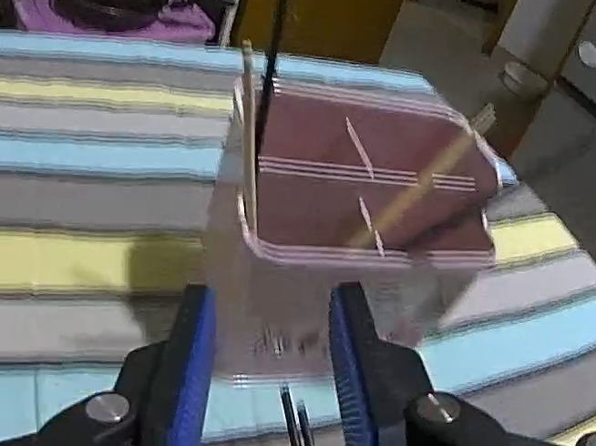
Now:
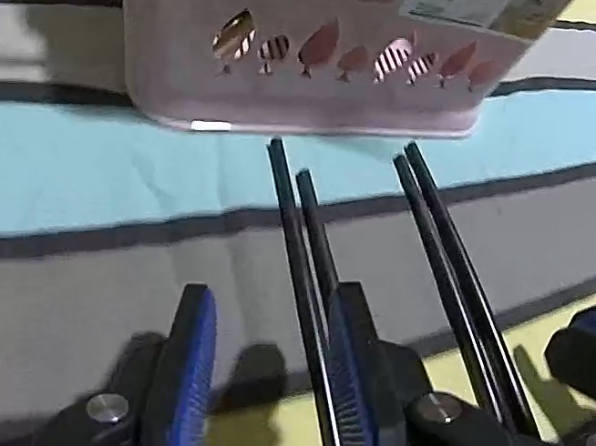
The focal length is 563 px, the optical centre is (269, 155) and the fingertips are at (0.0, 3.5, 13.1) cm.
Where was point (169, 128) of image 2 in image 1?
[223, 381]
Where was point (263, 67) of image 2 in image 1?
[278, 352]
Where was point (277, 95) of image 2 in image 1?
[286, 363]
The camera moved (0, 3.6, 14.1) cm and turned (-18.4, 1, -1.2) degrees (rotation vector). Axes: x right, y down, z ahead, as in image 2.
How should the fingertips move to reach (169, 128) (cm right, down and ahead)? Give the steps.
Same point in image 1: (223, 381)
Lens distortion: too large to triangulate
Depth by eye: about 18.0 cm
Right of the camera = (x - centre x) * depth / focal length = (169 - 269) * 18.0 / 563 = -3.2 cm
Down from the camera = (y - centre y) * depth / focal length = (128 - 155) * 18.0 / 563 = -0.9 cm
From the fingertips = (right, down, depth) - fingertips = (-3.2, -0.9, 18.0) - (0.0, 3.5, 13.1) = (-3.2, -4.4, 4.9) cm
Would closing now pinch that exact spot? no
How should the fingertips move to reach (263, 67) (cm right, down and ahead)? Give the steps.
Same point in image 1: (278, 352)
Lens distortion: too large to triangulate
Depth by eye: about 17.3 cm
Right of the camera = (x - centre x) * depth / focal length = (263 - 269) * 17.3 / 563 = -0.2 cm
Down from the camera = (y - centre y) * depth / focal length = (67 - 155) * 17.3 / 563 = -2.7 cm
From the fingertips = (right, down, depth) - fingertips = (-0.2, -2.7, 17.3) - (0.0, 3.5, 13.1) = (-0.2, -6.2, 4.2) cm
Would closing now pinch that exact spot? no
